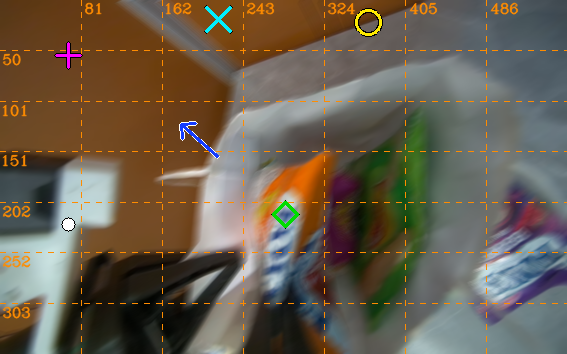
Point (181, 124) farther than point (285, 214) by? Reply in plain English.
The difference in camera distance, point (181, 124) minus point (285, 214), is 52.0 centimeters.
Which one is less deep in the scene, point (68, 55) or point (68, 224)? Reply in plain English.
Comparing point (68, 55) with point (68, 224), the nearer to the camera is point (68, 224).
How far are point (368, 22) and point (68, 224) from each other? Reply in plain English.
The vector from point (368, 22) to point (68, 224) has a length of 57.8 centimeters.
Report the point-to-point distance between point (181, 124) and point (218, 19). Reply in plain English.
A string stretched from point (181, 124) to point (218, 19) would measure 28.6 centimeters.
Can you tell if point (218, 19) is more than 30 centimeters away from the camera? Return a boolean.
true
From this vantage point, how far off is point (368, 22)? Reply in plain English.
The picture puts point (368, 22) at a depth of 44.9 centimeters.
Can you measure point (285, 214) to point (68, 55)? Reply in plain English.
The distance of point (285, 214) from point (68, 55) is about 59.4 centimeters.
